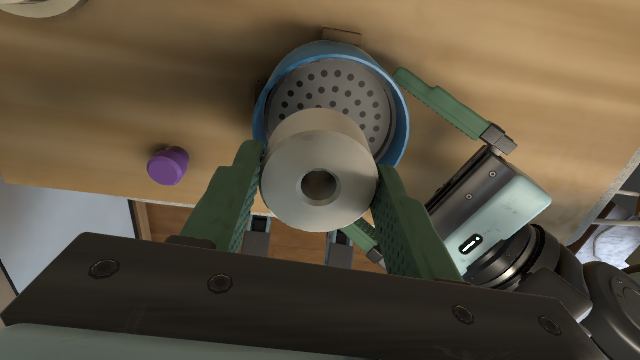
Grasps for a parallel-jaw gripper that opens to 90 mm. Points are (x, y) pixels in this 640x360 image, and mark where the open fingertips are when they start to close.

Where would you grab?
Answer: [[151, 141], [198, 175]]

